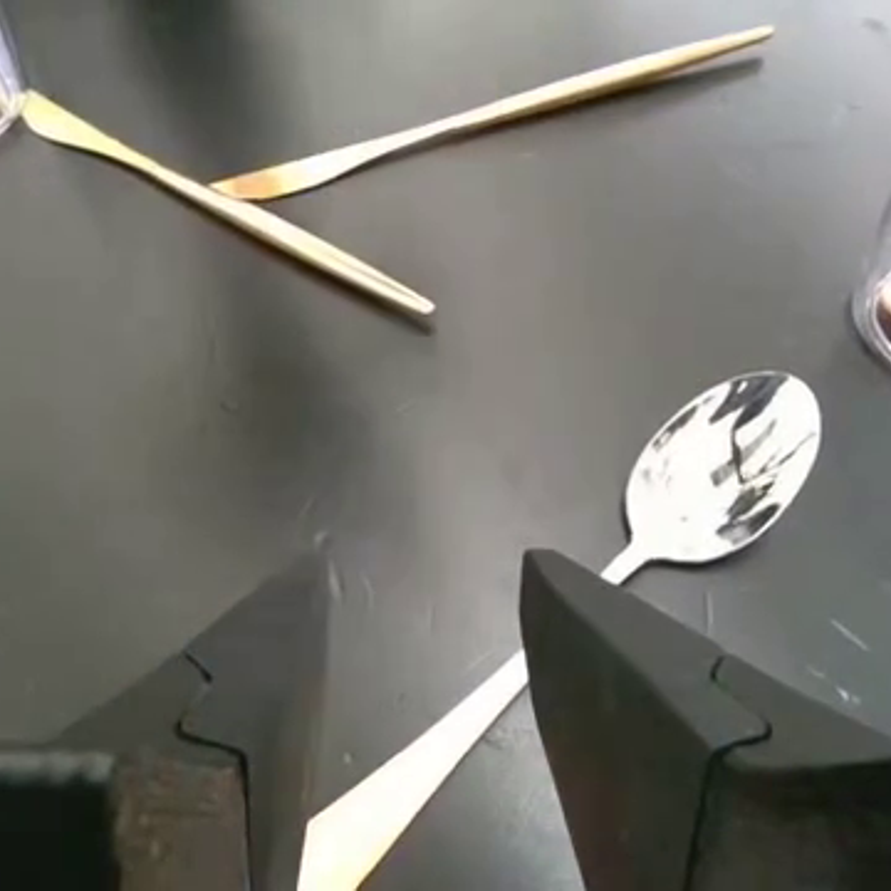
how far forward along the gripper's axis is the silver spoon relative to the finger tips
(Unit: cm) 9.7
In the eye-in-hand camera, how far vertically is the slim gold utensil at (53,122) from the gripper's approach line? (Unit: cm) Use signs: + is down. -6.6
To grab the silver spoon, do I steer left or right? right
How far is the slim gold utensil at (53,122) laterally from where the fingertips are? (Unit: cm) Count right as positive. -13.6
